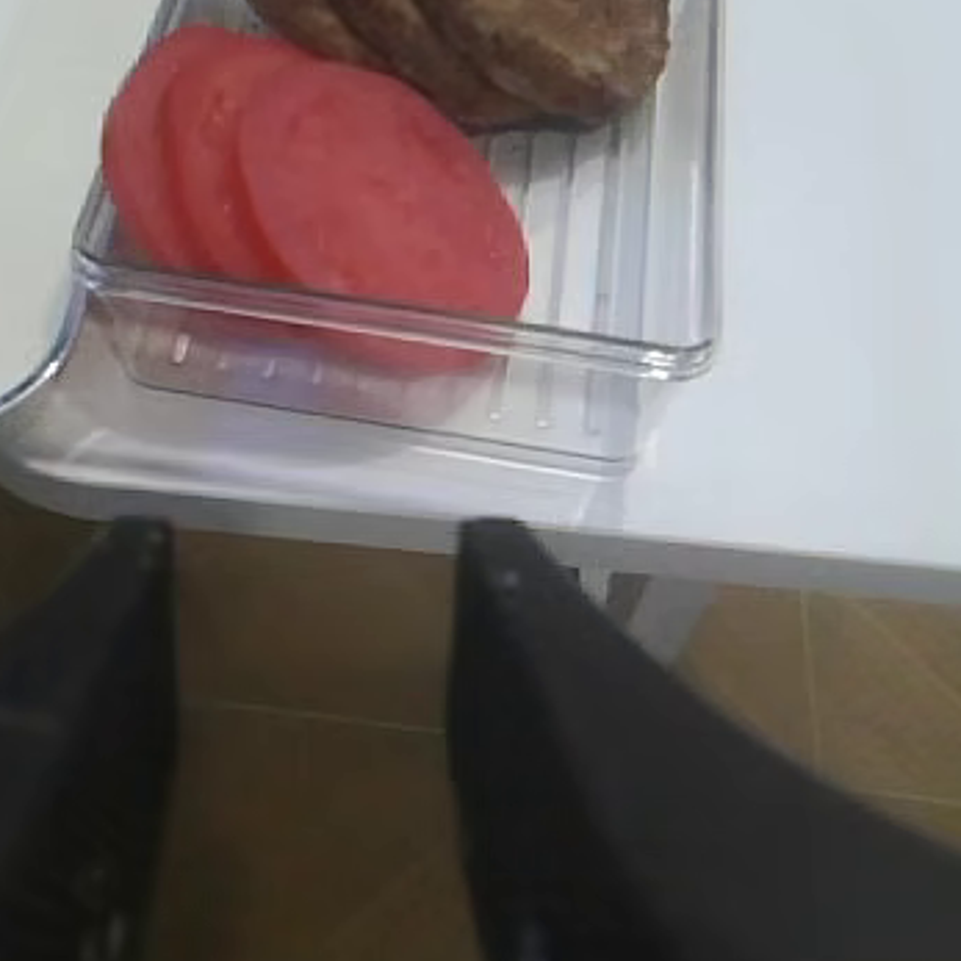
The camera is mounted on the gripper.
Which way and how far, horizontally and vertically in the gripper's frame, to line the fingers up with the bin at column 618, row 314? 7.5 centimeters right, 4.8 centimeters down.
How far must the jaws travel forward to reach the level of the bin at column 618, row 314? 20.6 centimeters.
